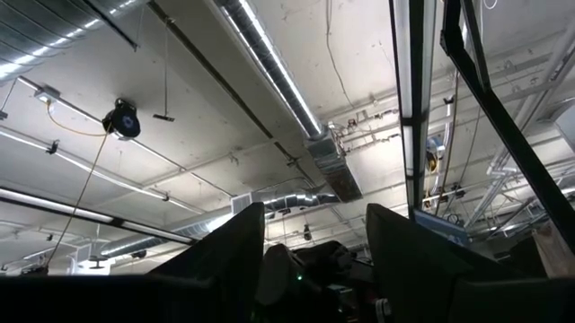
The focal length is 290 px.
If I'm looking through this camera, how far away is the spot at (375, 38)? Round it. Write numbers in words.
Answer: two hundred seventeen centimetres
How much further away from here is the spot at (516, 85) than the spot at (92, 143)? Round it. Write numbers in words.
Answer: forty-six centimetres
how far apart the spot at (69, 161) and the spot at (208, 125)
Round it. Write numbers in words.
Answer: one hundred twenty-seven centimetres
